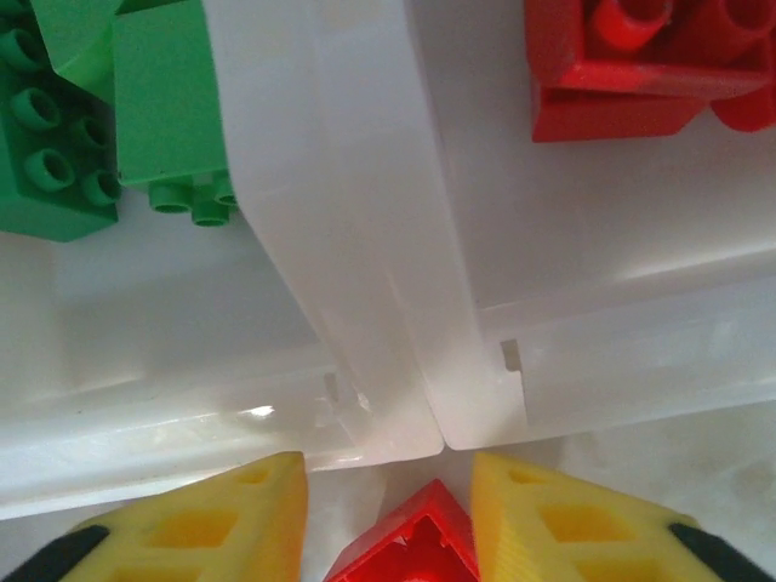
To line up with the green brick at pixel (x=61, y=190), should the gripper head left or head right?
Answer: left
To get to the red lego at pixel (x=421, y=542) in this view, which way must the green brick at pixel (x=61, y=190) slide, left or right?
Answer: right
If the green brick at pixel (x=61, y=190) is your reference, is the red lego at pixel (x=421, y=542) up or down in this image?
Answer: down
